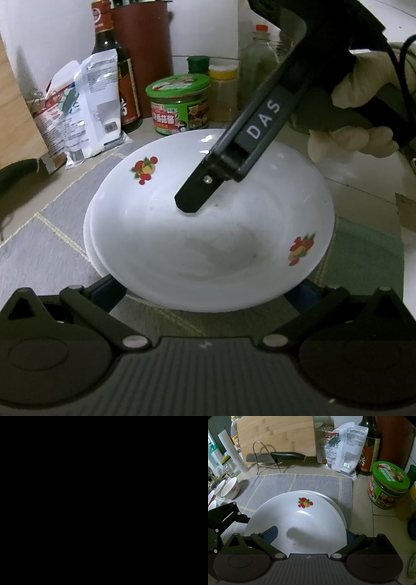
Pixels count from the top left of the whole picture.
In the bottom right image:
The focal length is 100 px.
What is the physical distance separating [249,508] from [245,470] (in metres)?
0.303

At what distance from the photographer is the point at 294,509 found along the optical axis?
170 mm

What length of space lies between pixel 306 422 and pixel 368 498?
10.64 inches

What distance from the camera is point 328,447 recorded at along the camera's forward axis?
0.239 metres

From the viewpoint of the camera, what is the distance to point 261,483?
1.083 ft

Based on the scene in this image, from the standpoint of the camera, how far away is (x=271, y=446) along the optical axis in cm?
27.8

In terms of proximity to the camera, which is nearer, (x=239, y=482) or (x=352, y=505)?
(x=352, y=505)

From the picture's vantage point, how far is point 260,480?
345 mm

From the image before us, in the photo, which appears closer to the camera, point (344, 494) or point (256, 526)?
point (256, 526)

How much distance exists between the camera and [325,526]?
13.9 centimetres

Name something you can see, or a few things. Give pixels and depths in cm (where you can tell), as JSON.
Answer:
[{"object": "bamboo board", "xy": [275, 435], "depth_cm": 24.9}, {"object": "green-lidded jar", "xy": [388, 485], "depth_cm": 13.3}, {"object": "grey mat", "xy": [312, 482], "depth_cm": 27.4}, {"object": "wire stand", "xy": [256, 458]}, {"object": "food bag", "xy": [344, 448], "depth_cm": 20.9}, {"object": "dark bottle", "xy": [369, 448], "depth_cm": 17.6}]

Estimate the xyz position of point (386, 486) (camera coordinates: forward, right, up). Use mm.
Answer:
(140, 148, 35)

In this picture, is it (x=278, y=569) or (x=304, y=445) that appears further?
(x=304, y=445)

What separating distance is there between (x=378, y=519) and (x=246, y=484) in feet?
1.613

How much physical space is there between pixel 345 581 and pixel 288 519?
0.148m

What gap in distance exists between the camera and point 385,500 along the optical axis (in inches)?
6.42

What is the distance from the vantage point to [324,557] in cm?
5.5

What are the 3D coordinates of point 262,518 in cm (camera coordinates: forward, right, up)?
(16.6, -8.8, -2.5)
